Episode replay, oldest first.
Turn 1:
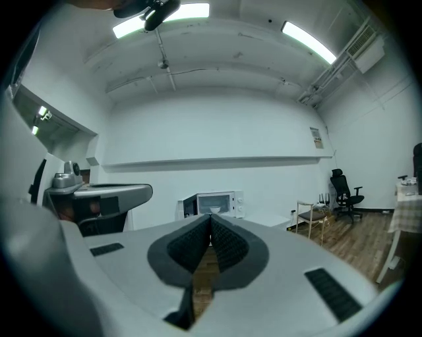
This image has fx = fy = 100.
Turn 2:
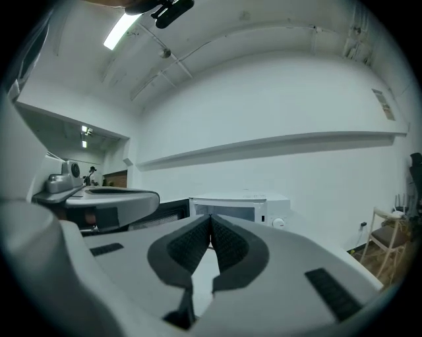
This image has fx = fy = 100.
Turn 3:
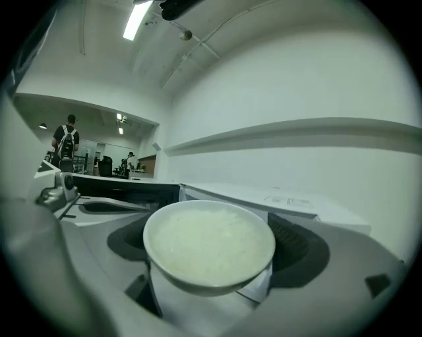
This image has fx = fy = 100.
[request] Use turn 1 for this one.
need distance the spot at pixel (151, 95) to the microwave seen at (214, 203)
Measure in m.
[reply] 2.31 metres
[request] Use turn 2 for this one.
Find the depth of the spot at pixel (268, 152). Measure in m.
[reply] 0.94 metres
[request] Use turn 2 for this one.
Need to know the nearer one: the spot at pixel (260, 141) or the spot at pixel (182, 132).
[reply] the spot at pixel (260, 141)
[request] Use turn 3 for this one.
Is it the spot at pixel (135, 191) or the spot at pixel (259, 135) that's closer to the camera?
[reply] the spot at pixel (135, 191)
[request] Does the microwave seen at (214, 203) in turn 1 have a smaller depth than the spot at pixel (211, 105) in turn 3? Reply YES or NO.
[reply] YES
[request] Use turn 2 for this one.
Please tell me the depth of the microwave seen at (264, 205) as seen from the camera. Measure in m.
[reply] 0.30 metres
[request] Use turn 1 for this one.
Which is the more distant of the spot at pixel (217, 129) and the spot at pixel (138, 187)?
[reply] the spot at pixel (217, 129)
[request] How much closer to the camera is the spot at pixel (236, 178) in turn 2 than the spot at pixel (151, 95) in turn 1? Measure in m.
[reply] 0.54 metres
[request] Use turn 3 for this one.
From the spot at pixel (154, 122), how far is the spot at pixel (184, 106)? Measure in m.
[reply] 0.89 metres
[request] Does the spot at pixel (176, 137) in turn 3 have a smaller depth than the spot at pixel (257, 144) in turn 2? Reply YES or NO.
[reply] NO
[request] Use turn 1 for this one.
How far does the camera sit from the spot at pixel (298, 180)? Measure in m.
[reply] 1.57 metres
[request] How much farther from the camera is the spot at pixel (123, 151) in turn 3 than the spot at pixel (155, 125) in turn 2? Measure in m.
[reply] 2.48 metres
